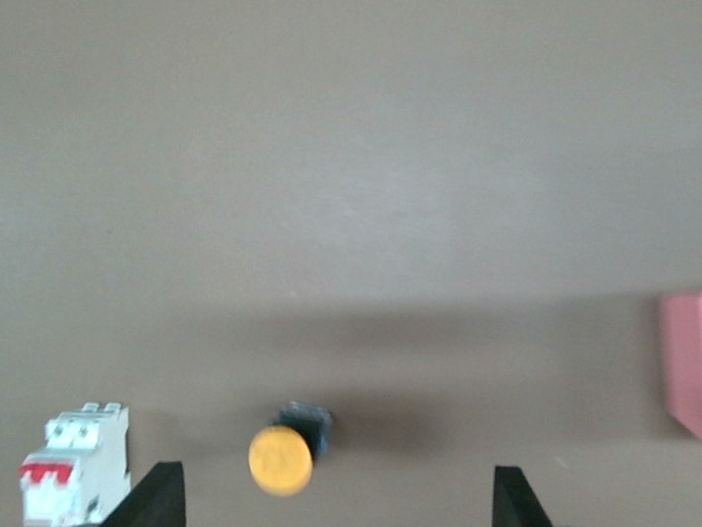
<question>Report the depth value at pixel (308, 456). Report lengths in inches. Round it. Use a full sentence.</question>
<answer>From the viewpoint of this photo, pixel (308, 456) is 12 in away.</answer>
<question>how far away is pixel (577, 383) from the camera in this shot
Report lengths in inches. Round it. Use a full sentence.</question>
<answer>The range from the camera to pixel (577, 383) is 15 in.</answer>
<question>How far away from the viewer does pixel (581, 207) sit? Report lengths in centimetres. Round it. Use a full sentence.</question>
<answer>In camera coordinates, pixel (581, 207) has a depth of 38 cm.</answer>
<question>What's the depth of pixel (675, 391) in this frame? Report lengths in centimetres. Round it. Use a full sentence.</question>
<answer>Along the camera's viewing axis, pixel (675, 391) is 36 cm out.</answer>
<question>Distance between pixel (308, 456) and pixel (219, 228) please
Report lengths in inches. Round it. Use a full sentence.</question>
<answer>The direct distance between pixel (308, 456) and pixel (219, 228) works out to 7 in.</answer>
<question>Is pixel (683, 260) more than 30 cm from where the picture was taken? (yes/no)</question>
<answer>Yes</answer>
